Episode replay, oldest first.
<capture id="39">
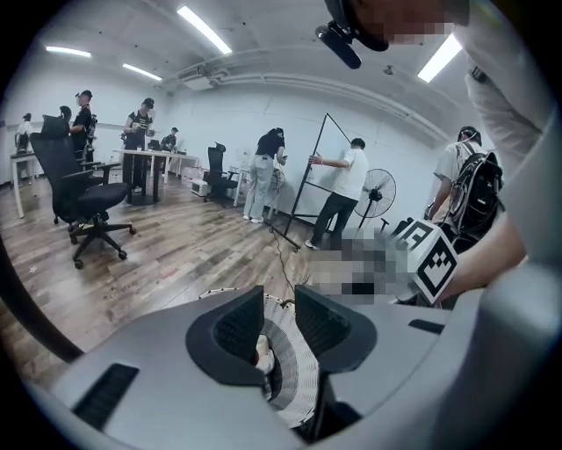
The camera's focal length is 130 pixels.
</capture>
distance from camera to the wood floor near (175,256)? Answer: 0.89 m
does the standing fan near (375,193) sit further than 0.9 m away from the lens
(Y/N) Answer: Y
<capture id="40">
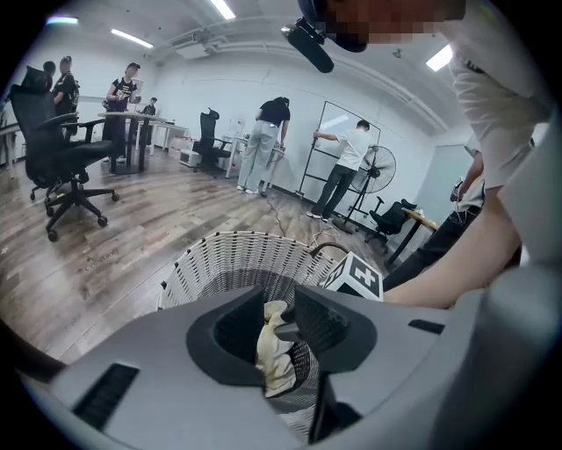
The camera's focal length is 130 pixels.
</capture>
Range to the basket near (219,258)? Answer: 0.31 m
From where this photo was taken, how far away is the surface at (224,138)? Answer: 2.32 m
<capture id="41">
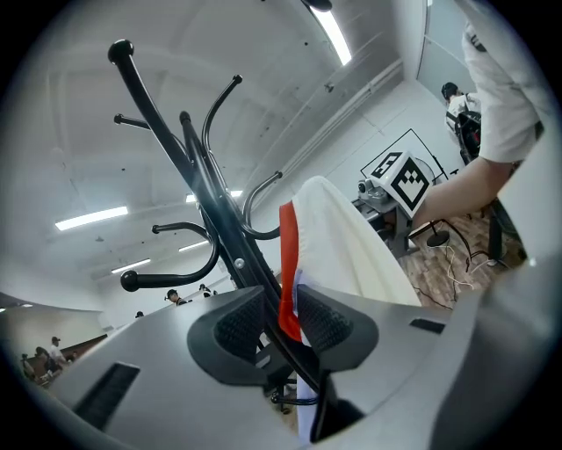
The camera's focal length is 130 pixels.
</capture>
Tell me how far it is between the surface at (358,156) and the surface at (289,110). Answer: 1.84 m
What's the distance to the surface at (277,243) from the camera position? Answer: 4.08 m
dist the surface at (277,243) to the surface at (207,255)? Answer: 3.21 m
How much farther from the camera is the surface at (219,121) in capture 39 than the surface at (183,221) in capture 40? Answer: 1.90 m
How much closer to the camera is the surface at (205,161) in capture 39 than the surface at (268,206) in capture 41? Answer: 1.07 m
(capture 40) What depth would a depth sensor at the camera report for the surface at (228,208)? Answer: 1.24 m
